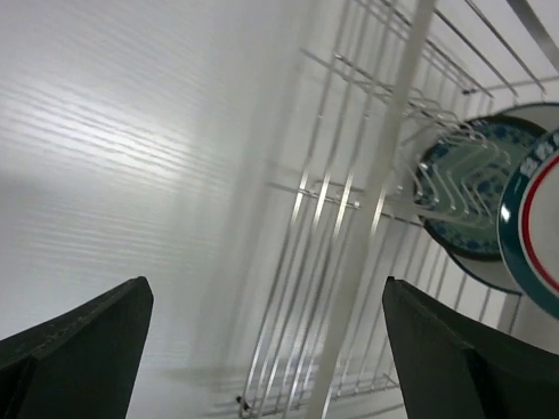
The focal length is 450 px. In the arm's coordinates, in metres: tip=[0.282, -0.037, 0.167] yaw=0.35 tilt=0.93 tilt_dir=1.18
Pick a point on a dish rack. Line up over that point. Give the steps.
Dish rack: at (406, 59)
Where the gripper would land: (91, 215)
Offset right in the picture: about 0.164 m
Offset up in the picture: about 0.089 m
Picture right, in the arm's axes = (cos(yaw), sin(yaw)) = (cos(0.35), sin(0.35)) = (0.939, 0.343)
Picture up, in the arm's axes = (-sin(yaw), cos(yaw)) = (-0.343, 0.939)
Move = offset right * picture right + offset up * picture up = 0.164 * (0.939, 0.343) + 0.089 * (-0.343, 0.939) = (0.123, 0.140) m
New position = tip + move = (0.282, -0.037) + (0.123, 0.140) = (0.405, 0.103) m
Length of the move = sqrt(0.123^2 + 0.140^2) = 0.186 m
Lined up before moving (within 0.02 m)? 0.186 >= 0.02, so no
